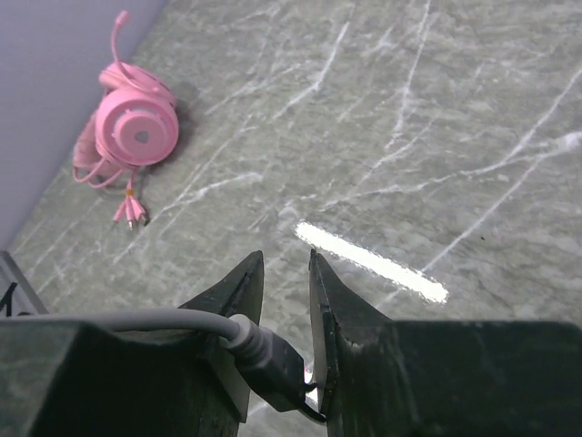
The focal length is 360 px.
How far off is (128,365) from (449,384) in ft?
0.119

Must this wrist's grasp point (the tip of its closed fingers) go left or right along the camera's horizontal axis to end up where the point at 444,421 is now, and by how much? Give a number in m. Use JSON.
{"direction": "right", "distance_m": 0.017}

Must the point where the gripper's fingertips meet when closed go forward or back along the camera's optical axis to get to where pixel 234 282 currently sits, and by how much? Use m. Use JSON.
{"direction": "back", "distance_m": 0.041}

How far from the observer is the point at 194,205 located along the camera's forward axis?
45.7 cm

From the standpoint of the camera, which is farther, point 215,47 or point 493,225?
point 215,47

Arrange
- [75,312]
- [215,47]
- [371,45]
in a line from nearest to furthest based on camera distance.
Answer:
[371,45] → [75,312] → [215,47]

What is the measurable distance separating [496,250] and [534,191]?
56 mm

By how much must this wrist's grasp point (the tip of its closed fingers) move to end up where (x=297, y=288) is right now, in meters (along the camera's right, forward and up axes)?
(0.005, 0.195, -0.050)

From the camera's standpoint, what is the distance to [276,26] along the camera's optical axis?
1.686 feet

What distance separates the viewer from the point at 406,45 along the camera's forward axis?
0.389 meters

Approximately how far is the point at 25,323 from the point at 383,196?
322 millimetres

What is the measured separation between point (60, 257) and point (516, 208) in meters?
0.622

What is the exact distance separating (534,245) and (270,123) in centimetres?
31.0

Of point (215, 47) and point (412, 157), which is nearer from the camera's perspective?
point (412, 157)

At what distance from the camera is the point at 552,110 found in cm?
29.3

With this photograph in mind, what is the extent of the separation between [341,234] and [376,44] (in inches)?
9.13

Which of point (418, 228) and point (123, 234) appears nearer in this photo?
point (418, 228)

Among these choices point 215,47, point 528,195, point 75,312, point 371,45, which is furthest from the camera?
point 215,47

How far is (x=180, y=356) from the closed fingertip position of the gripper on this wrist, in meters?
0.098

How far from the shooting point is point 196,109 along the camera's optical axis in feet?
1.746

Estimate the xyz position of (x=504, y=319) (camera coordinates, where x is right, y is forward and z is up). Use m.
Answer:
(0.149, 0.256, -0.074)

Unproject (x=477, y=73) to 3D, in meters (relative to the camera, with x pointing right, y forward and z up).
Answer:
(0.171, 0.337, 0.136)

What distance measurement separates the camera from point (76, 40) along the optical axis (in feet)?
2.097

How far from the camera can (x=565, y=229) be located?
0.847 ft

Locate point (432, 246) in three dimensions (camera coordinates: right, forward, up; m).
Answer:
(0.113, 0.299, -0.025)

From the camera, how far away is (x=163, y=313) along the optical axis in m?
0.077

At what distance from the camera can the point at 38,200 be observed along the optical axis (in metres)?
0.673
